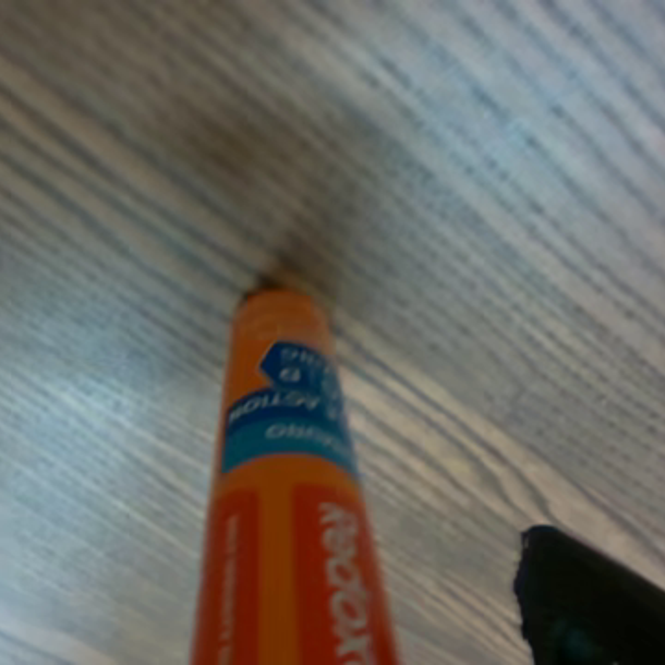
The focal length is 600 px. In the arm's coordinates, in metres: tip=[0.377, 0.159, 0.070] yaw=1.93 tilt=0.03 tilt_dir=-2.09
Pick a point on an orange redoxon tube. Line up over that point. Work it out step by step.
Orange redoxon tube: at (290, 593)
Going straight down, the gripper lands at: (245, 546)
Gap right in the picture ≈ 0.007 m
Gap up in the picture ≈ 0.006 m, ignoring height (the point only appears below the landing spot because of the viewpoint)
Picture right, in the arm's axes = (cos(yaw), sin(yaw)) = (cos(1.93), sin(1.93)) = (-0.352, 0.936)
Picture up, in the arm's axes = (-sin(yaw), cos(yaw)) = (-0.936, -0.352)
Move = gap right · picture right + gap up · picture up = 0.007 · (-0.352, 0.936) + 0.006 · (-0.936, -0.352) = (-0.008, 0.004) m
Target = tip + move = (0.377, 0.159) + (-0.008, 0.004) = (0.369, 0.163) m
Length of the move = √((-0.008)² + 0.004²) = 0.009 m
Lined up already (within 0.02 m)? 0.009 < 0.02, so yes
